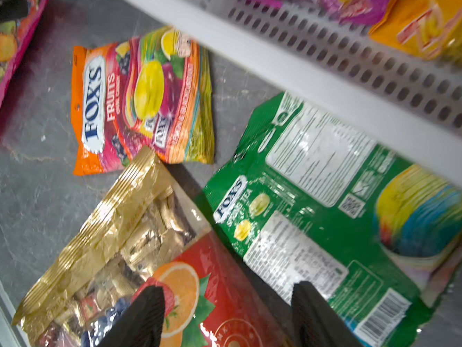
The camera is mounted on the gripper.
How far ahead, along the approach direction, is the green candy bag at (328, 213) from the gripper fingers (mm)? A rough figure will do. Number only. 73
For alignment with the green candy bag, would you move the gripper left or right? right
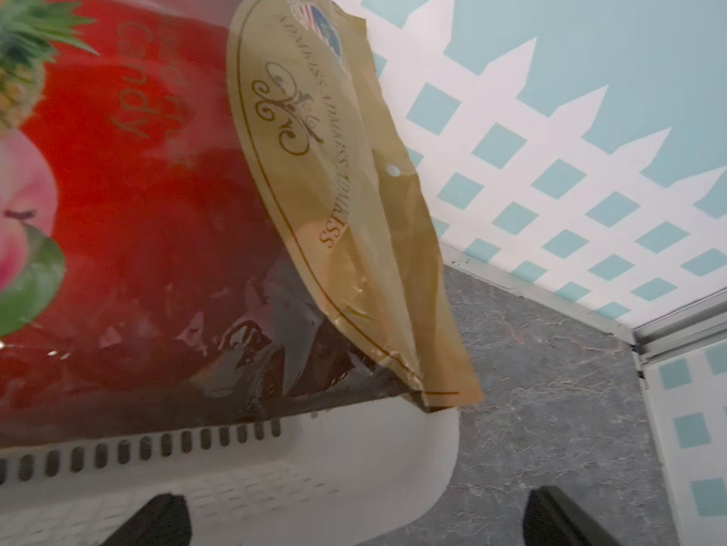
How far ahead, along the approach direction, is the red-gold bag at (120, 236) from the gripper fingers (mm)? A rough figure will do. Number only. 48
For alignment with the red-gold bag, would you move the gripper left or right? left
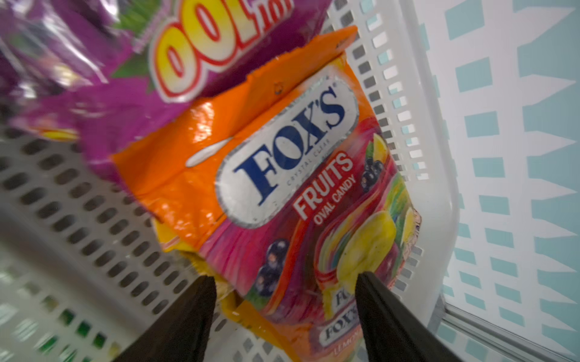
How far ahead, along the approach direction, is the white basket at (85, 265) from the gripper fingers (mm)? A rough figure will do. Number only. 24
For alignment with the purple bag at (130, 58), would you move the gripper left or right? left
